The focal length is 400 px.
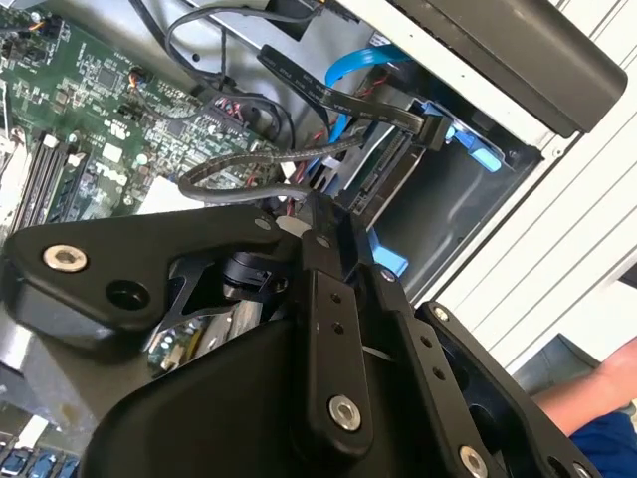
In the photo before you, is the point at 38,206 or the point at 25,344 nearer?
the point at 25,344

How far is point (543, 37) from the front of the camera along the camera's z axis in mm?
162

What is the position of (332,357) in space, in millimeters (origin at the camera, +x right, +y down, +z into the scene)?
(3, 23, 76)

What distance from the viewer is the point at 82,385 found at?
6.2 cm

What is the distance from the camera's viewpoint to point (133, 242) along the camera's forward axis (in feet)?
0.266

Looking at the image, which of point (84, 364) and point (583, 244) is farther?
point (583, 244)

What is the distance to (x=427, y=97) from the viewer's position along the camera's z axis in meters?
0.186

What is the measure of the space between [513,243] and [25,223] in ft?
1.486

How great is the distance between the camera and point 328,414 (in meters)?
0.064

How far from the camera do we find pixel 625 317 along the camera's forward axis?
563mm

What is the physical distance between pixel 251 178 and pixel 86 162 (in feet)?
0.444

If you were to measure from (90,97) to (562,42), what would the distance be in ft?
1.019

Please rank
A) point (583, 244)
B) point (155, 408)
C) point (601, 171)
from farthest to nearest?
1. point (583, 244)
2. point (601, 171)
3. point (155, 408)

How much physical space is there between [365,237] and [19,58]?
304 mm

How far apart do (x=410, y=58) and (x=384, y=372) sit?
0.135 m

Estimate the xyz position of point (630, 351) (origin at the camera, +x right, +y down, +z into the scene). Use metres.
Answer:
(0.484, 0.176, 0.602)

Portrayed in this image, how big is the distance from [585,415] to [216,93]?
0.728m

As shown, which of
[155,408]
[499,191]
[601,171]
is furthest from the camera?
[601,171]

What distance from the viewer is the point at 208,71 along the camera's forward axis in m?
0.304

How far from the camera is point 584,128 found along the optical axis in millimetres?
176

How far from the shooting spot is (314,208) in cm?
14.6

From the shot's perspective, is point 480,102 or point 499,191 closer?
point 480,102

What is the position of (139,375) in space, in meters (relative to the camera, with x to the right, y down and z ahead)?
(-0.031, 0.024, 0.069)
